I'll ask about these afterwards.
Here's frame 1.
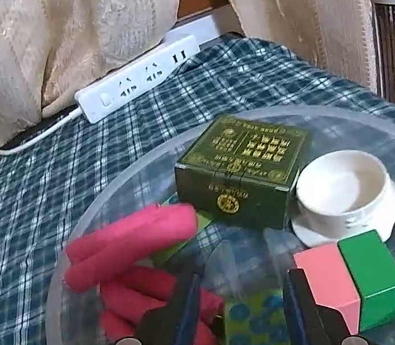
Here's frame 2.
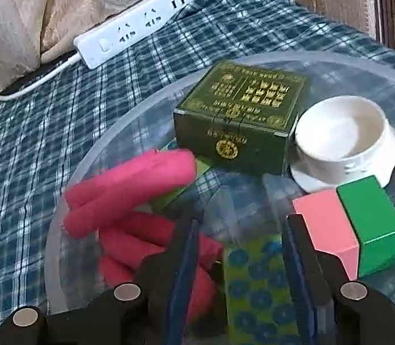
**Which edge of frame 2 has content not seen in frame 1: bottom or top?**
bottom

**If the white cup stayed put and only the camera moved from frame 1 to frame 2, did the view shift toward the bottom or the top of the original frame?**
the bottom

